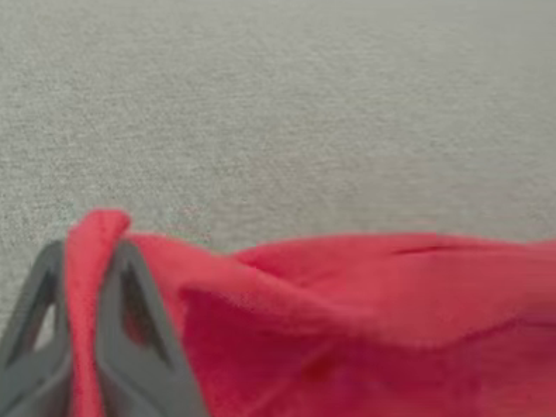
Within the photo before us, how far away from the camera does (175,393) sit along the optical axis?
78 mm

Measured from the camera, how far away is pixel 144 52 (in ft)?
0.919

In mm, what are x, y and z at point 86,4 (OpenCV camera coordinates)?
(-88, -96, 315)

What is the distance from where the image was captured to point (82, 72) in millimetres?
251

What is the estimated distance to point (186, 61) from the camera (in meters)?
0.284

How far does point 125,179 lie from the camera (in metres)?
0.209

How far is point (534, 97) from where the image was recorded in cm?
36.7

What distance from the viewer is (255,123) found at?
26.1 centimetres

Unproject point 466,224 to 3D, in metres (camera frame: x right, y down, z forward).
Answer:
(0.060, 0.006, 0.255)

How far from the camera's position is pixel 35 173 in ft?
0.644

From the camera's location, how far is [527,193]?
0.943 feet

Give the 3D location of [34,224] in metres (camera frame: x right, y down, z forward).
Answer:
(-0.066, 0.004, 0.180)
